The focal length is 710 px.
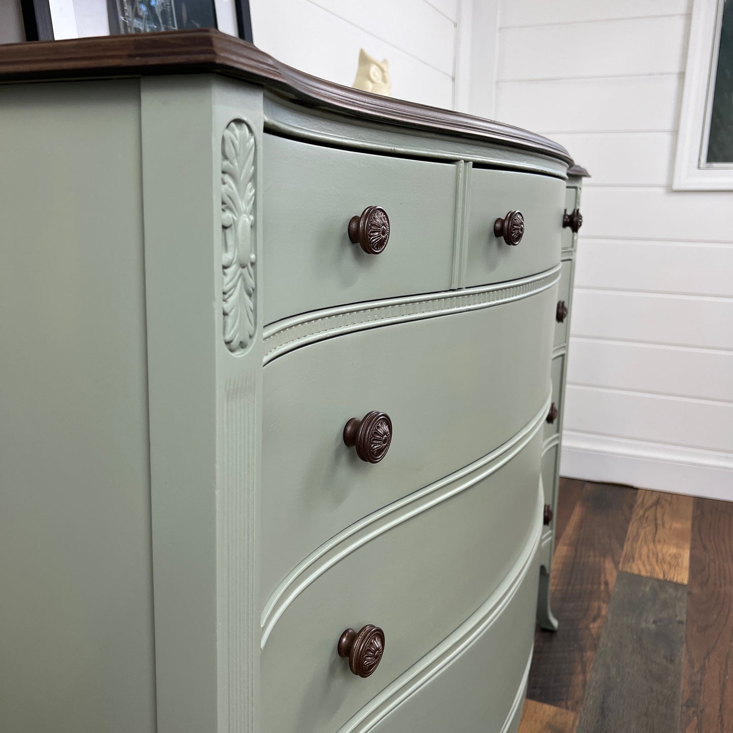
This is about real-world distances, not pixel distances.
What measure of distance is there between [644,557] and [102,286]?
201 cm

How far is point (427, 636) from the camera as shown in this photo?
0.86 metres

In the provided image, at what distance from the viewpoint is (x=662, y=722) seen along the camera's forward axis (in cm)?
140

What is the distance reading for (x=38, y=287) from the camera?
497mm

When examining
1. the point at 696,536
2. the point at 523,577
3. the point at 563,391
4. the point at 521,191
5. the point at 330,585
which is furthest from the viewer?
the point at 696,536

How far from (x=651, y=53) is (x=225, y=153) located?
94.7 inches

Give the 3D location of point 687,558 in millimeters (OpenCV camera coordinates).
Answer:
(948, 568, 2092)

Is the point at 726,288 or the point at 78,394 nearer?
the point at 78,394

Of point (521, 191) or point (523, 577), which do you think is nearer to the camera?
point (521, 191)

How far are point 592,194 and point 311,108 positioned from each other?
2.24m

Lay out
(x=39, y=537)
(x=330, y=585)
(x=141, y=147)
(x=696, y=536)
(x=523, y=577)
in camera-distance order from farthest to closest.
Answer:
(x=696, y=536)
(x=523, y=577)
(x=330, y=585)
(x=39, y=537)
(x=141, y=147)

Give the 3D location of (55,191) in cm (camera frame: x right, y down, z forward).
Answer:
(-21, -12, 48)

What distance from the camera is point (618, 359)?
2607 millimetres

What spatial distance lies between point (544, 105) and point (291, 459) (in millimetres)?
2323

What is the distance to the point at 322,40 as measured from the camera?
5.31ft

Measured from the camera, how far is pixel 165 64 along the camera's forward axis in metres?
0.40

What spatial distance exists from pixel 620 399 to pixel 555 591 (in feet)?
3.14

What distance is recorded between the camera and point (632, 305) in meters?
2.56

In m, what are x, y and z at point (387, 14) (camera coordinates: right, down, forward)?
(0.06, -0.94, 1.88)

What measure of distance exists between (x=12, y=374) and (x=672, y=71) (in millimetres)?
2462

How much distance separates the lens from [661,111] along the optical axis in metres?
2.40

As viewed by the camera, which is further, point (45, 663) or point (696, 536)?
point (696, 536)

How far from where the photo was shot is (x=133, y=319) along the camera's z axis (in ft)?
1.53
